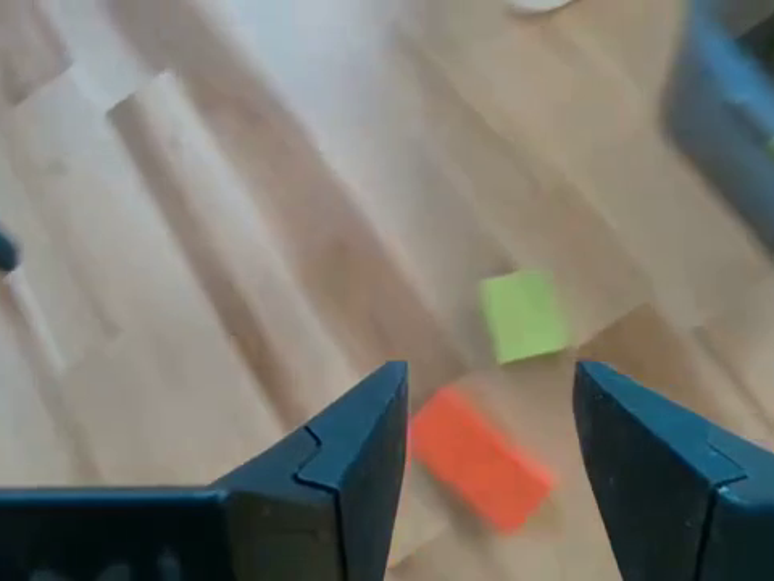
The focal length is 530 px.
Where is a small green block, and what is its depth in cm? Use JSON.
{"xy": [523, 313], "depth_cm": 21.9}
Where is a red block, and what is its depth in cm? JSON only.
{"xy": [476, 460], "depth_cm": 21.4}
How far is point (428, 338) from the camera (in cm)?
23.5
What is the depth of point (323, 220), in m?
0.251
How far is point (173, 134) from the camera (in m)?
0.274
